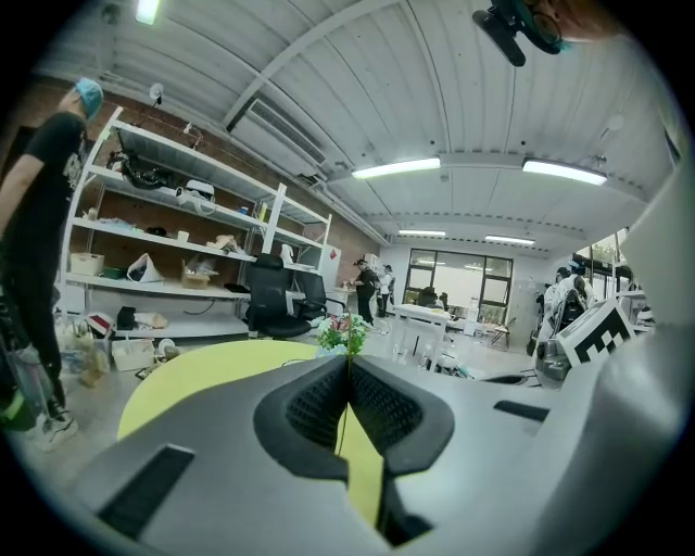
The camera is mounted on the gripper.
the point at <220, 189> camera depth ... 6.0 ft
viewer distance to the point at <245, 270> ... 7.6 ft
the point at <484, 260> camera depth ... 15.4 ft
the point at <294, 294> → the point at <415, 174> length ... 9.9 ft
